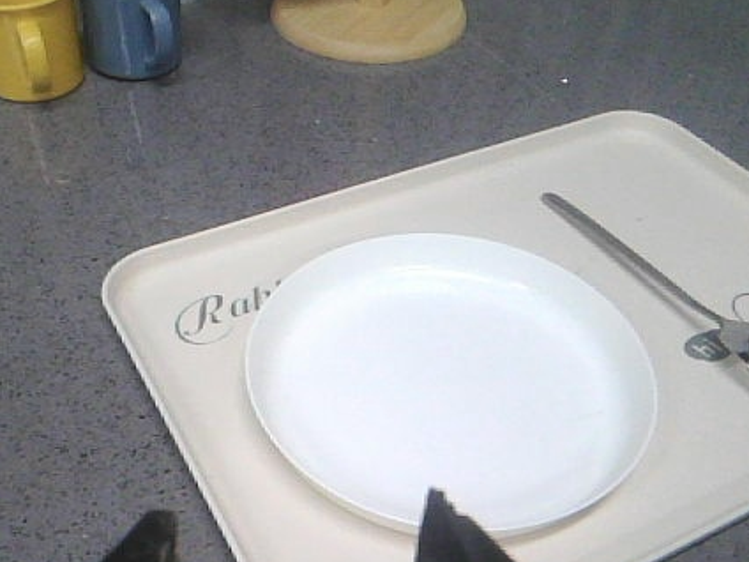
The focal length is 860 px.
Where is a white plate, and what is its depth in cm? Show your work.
Pixel: (421, 361)
Edge pixels: (245, 375), (655, 389)
Apparent size = √((655 − 245)² + (389 − 375)²) = 410 px
Real size ≈ 18.3 cm
Depth = focal length × real size / apparent size = 860 × 18.3 / 410 = 38.4 cm
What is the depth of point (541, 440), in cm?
38.3
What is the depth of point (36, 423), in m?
0.389
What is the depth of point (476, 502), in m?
0.360
